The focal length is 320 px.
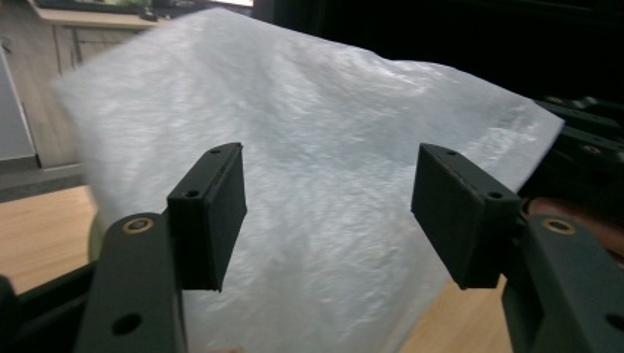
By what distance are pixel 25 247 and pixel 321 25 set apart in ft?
4.840

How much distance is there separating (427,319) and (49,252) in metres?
0.495

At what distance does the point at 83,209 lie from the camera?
19.10 inches

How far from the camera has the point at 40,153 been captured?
1.658 meters

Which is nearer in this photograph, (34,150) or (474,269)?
(474,269)

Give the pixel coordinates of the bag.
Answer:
(324,140)

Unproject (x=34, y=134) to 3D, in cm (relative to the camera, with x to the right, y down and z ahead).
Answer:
(-157.7, -23.9, 180.2)

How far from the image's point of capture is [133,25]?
132.3cm

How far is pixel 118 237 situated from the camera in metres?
0.063

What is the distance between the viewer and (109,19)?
1321 mm

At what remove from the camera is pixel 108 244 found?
0.199 feet

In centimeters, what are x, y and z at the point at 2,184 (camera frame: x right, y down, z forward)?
(-137.7, 3.6, 141.1)

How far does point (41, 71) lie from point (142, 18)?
1.923 metres

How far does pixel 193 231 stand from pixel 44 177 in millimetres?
1896

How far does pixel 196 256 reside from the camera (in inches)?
2.95

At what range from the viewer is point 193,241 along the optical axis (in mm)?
74

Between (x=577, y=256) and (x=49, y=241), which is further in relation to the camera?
(x=49, y=241)

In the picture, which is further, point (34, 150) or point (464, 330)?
point (34, 150)
